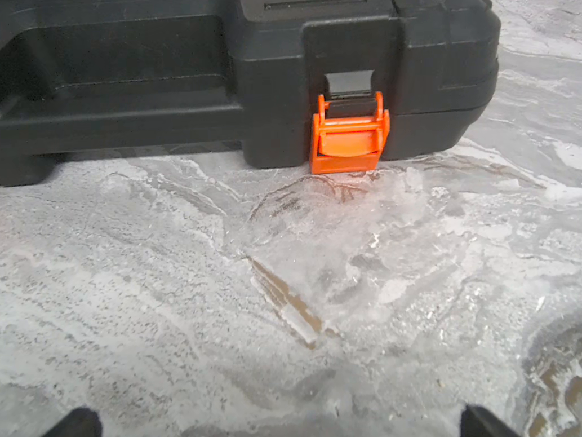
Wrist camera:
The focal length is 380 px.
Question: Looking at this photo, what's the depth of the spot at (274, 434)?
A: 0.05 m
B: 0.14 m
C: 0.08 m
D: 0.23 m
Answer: B

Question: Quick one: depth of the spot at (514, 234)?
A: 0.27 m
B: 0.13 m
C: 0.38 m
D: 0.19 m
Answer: D

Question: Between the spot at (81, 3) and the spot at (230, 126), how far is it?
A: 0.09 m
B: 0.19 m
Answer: A

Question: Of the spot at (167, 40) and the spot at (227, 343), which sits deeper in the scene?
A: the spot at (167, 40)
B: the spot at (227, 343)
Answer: A

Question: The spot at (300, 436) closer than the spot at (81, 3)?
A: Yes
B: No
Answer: A

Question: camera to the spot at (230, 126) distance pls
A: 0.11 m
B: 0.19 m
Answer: B

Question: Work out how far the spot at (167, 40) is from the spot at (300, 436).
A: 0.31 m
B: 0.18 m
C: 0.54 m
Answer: B

